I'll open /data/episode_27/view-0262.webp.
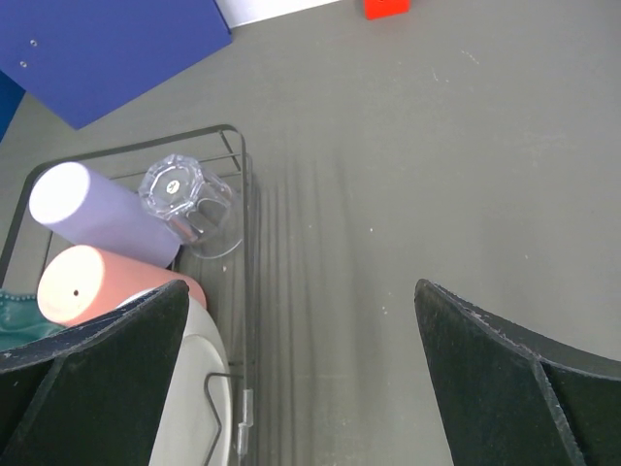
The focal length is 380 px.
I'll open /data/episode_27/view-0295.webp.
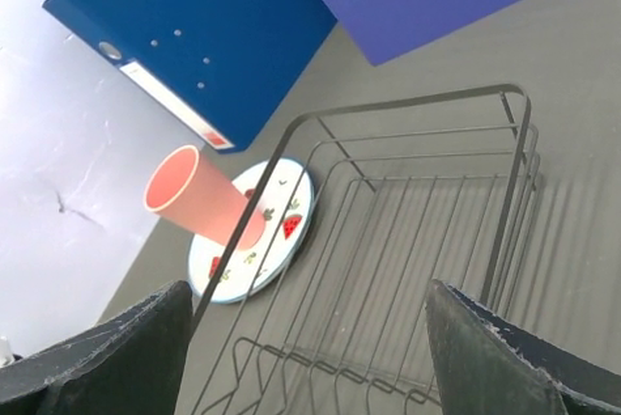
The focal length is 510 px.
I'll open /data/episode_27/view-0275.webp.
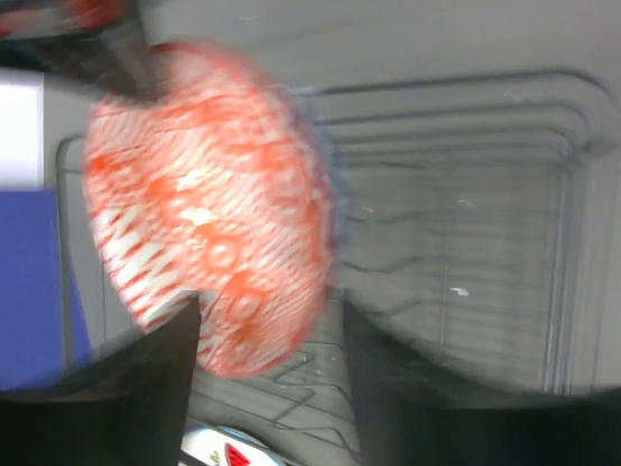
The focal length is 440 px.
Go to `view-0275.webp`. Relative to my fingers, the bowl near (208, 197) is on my left.
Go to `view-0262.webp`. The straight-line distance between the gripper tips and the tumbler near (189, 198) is 8.7 inches.
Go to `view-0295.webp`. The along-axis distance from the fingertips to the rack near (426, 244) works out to 8.4 inches.
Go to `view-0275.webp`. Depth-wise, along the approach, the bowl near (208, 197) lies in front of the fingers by 1.6 inches.
